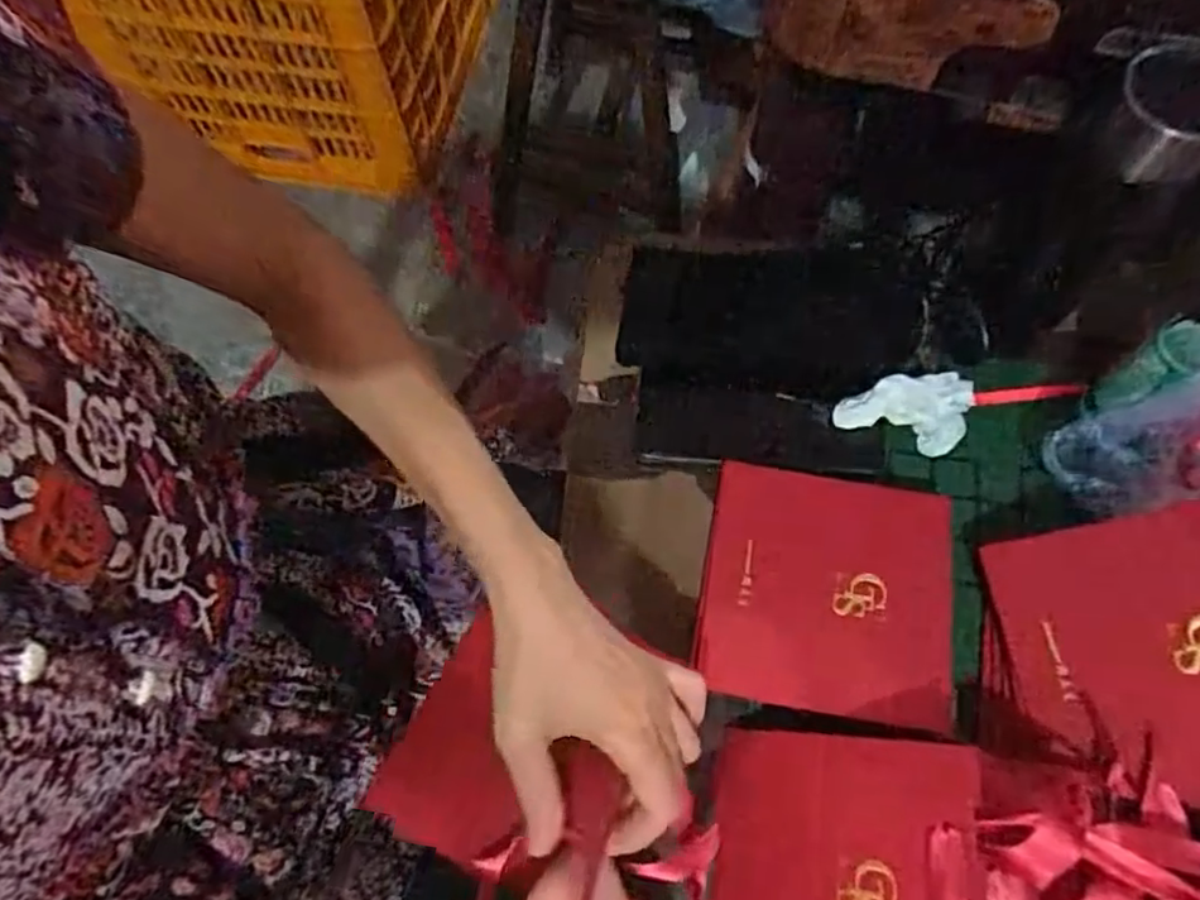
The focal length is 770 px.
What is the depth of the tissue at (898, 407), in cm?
50.8
